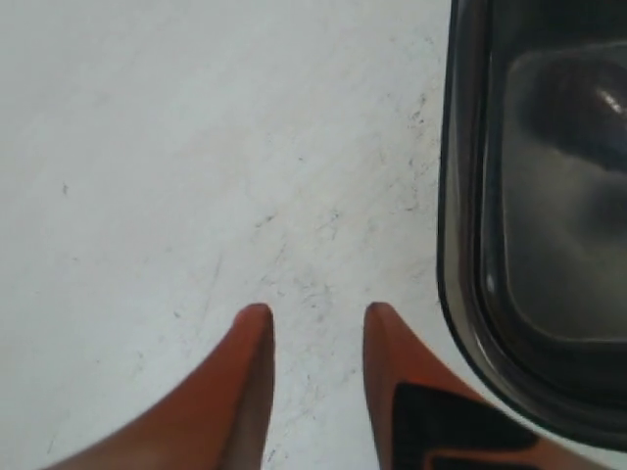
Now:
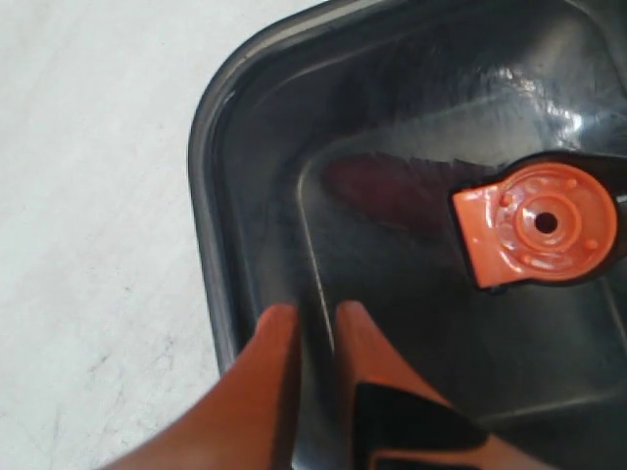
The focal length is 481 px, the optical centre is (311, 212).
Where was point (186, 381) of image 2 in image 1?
[346, 252]
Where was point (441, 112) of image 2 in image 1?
out of view
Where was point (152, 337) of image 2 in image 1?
[318, 207]
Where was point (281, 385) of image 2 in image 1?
on the gripper
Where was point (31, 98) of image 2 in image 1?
out of view
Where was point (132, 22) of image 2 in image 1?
out of view
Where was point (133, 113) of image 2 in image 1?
out of view
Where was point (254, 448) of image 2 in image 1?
on the gripper
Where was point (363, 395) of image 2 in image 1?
on the gripper
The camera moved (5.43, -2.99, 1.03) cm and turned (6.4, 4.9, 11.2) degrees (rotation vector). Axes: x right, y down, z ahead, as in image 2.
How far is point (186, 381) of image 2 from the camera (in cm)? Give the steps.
Same point in image 1: (346, 252)
Lens distortion: small
Corrected for the turn = (346, 252) rotated by (-6.4, -4.9, -11.2) degrees = (318, 303)
Parallax in x = 318 - 186 = 132 px
Pixels from centre = 318 - 311 = 7 px
Depth = (focal length * move right - pixels from centre * move ahead) / parallax = (481 * 5.43 - 7 * 1.03) / 132 = (2611.83 - 7.21) / 132 = 2604.62 / 132 = 19.7 cm
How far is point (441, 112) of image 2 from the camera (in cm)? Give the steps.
Same point in image 1: out of view, so can't triangulate
Depth ≈ 18.4 cm
